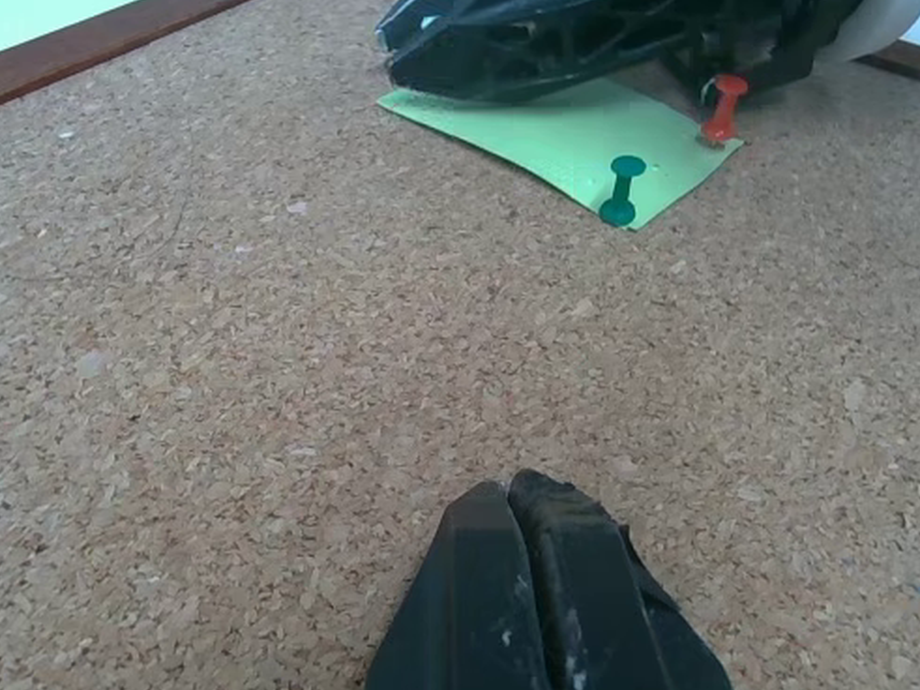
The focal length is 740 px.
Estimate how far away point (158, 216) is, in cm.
14.5
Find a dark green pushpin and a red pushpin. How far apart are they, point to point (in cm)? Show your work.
Dark green pushpin: pixel (623, 190), depth ≈ 15.3 cm
Red pushpin: pixel (720, 105), depth ≈ 17.3 cm
Difference in the image plane ≈ 3.9 cm
Depth difference = 17.3 − 15.3 = 2.0 cm
Total distance = √(difference in the image plane² + depth difference²) = √(3.9² + 2.0²) = 4.4 cm
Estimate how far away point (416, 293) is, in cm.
13.7
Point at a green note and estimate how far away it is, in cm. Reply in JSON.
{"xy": [576, 149], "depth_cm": 17.0}
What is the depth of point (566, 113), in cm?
18.0
